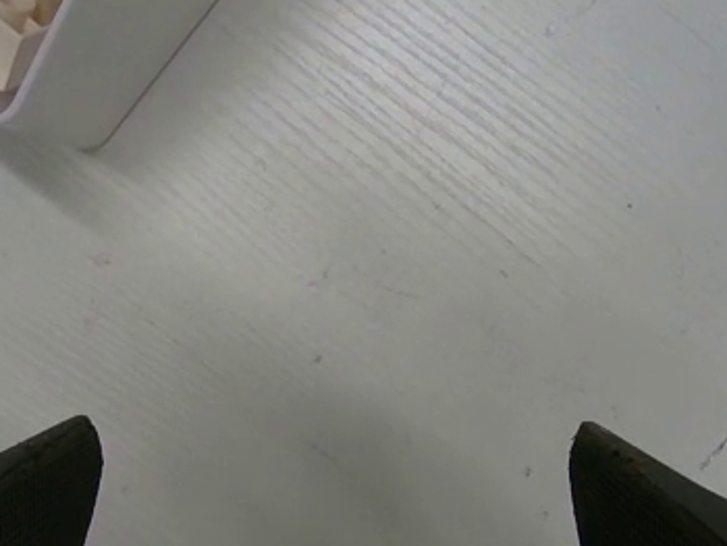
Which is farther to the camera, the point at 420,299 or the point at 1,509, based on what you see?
the point at 420,299

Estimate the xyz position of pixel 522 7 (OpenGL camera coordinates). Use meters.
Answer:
(0.052, 0.086, -0.273)

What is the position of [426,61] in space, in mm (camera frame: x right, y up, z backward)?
(21, 69, -273)

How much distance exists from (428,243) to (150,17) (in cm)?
11.0

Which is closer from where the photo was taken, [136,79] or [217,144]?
[136,79]

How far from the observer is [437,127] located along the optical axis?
10.77 inches

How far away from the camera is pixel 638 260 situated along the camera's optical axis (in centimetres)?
27.5

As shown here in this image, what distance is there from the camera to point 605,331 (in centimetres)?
27.5

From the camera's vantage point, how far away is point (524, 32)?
27.3 centimetres

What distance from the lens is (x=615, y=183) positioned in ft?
0.901

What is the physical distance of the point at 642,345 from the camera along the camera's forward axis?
275 mm

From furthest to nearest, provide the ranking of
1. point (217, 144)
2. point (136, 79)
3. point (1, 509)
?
point (217, 144), point (136, 79), point (1, 509)

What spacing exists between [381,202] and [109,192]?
0.090m

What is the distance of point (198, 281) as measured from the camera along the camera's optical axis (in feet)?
0.896

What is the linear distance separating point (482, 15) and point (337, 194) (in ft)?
0.245

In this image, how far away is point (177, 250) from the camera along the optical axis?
27.3 cm

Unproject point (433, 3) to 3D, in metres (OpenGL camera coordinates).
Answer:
(0.023, 0.087, -0.273)

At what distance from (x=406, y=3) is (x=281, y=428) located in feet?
0.480

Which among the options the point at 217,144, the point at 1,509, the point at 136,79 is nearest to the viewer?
the point at 1,509

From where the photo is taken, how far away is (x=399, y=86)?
0.273m

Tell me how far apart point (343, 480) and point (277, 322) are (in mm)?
59

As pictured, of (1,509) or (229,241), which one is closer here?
(1,509)

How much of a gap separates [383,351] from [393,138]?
0.071 meters
